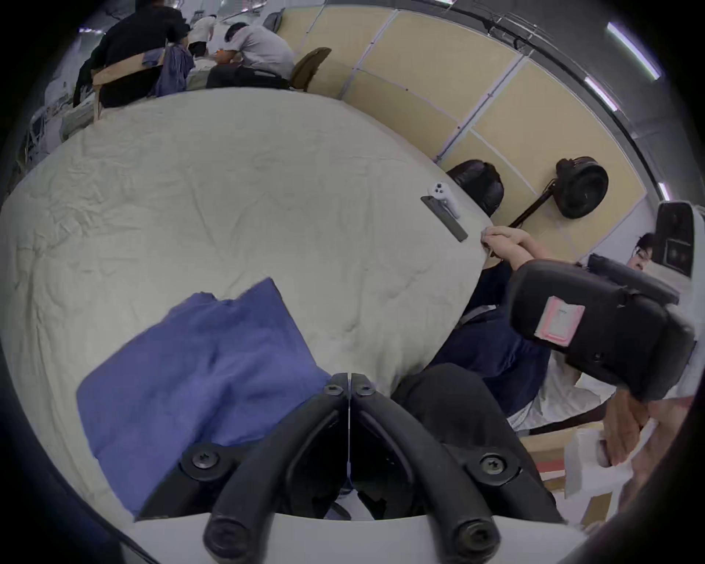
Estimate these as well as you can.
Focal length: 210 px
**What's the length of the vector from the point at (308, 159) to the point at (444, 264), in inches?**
I get 14.3 in.

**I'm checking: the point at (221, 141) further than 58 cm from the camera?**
No

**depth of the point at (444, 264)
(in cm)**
Around 39.9 cm.

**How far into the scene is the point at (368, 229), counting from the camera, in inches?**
Depth: 13.7 in.

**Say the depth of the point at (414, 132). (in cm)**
About 107.0 cm.

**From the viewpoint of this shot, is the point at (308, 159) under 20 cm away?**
No

